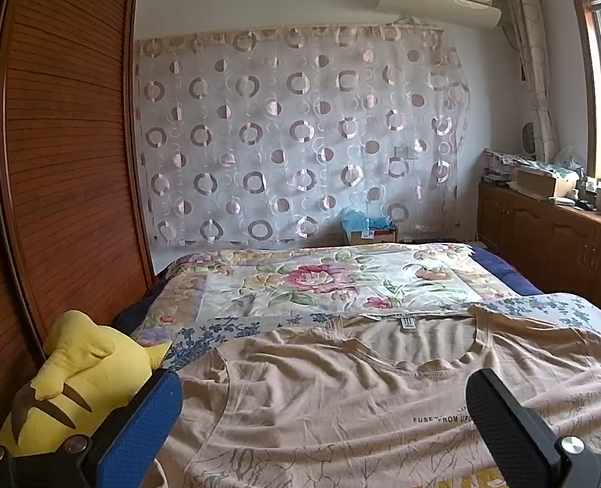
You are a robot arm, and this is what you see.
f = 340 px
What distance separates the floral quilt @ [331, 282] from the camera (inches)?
I'd estimate 48 inches.

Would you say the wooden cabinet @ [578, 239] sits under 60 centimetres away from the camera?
No.

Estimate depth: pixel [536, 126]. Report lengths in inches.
The camera is 69 inches from pixel [536, 126].

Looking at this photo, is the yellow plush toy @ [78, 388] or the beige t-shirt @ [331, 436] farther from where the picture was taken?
That would be the yellow plush toy.

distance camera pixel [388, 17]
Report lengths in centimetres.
Approximately 183 centimetres.

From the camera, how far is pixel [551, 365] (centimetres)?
Depth: 30 centimetres.

